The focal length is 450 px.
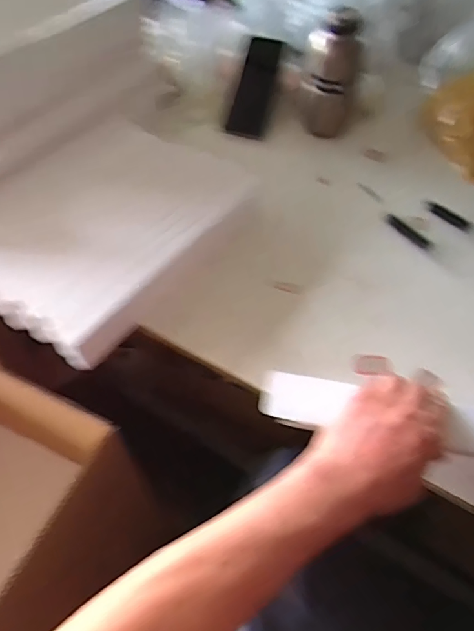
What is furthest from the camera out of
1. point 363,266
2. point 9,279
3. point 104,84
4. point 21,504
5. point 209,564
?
point 21,504

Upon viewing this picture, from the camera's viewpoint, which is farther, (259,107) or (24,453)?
(24,453)

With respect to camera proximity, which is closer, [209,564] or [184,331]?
[209,564]

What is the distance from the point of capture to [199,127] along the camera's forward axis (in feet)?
2.39

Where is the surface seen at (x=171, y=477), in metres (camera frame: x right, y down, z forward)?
(-0.132, 0.326, 0.914)

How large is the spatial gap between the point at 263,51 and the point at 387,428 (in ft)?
2.03

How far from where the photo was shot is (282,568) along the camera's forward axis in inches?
11.86

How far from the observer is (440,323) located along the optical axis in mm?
510

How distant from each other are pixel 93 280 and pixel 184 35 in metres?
0.48

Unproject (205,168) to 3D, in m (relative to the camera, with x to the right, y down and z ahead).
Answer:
(-0.044, -0.208, 0.646)

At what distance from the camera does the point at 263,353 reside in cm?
48.4

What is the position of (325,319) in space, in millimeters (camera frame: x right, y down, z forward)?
(101, 5, 520)

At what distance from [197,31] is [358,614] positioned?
0.99m

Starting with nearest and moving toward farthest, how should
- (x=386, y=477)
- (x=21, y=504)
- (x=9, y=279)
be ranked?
(x=386, y=477), (x=9, y=279), (x=21, y=504)

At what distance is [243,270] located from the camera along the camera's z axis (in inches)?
21.51

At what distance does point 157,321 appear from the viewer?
0.51 metres

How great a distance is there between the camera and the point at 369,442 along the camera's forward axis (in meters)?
0.35

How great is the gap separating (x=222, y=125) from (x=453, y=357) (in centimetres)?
50.4

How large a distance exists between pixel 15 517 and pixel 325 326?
0.73 metres

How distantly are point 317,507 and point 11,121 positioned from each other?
1.870 feet

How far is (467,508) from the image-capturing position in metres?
0.40

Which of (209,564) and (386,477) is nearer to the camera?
(209,564)

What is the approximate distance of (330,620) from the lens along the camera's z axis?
2.506 feet
